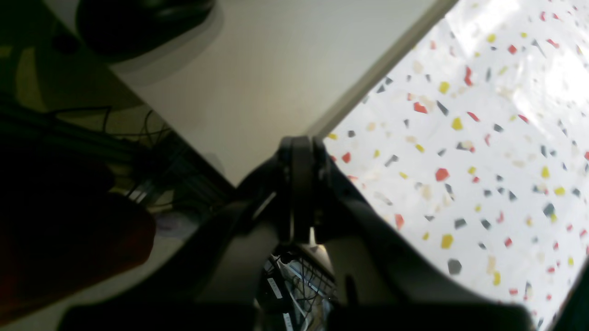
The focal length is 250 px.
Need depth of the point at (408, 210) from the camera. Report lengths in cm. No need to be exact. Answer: It's about 22 cm away.
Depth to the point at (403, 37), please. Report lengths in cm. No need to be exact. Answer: That's 24 cm.
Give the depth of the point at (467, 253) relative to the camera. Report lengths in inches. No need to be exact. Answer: Roughly 9 in.
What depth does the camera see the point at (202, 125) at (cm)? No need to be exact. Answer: It's 22 cm away.
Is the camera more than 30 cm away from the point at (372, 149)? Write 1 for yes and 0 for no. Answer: 0
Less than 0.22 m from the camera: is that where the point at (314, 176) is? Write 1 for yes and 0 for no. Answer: 1
